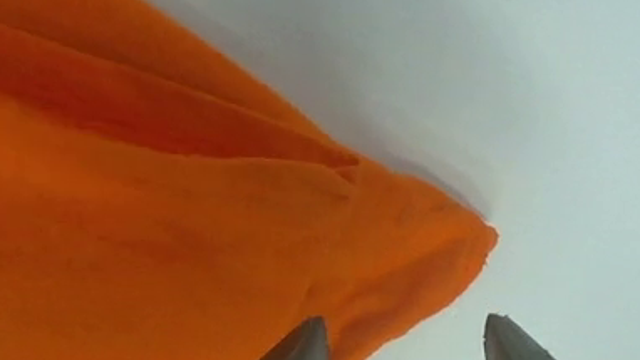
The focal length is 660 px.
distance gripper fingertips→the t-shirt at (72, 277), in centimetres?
8.4 cm.
